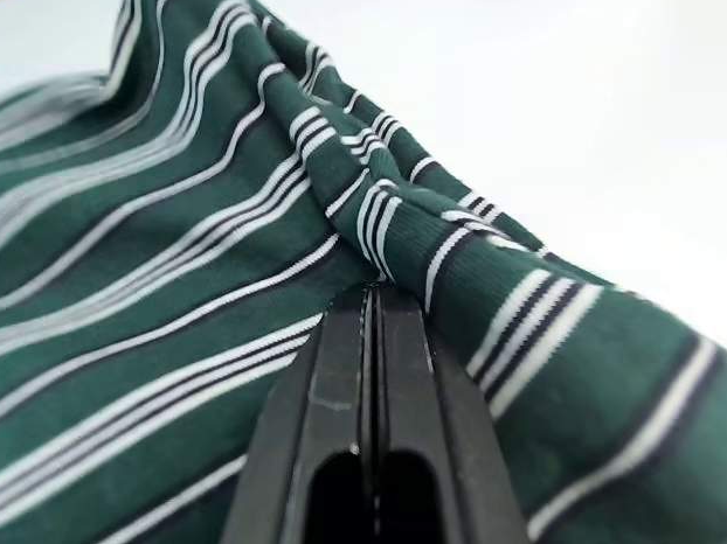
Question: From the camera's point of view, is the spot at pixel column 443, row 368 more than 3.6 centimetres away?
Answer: yes

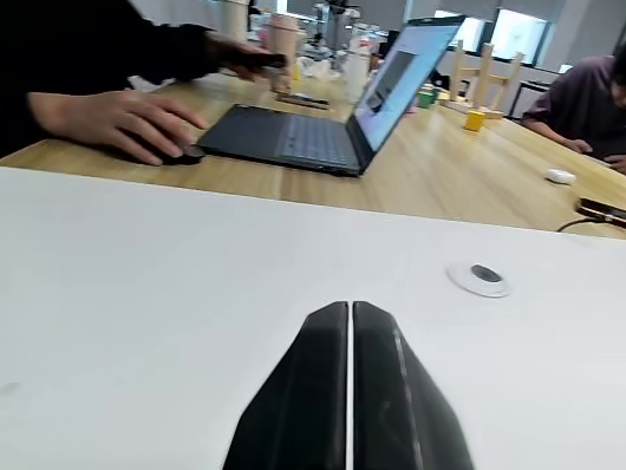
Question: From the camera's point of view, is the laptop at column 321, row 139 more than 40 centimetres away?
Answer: yes

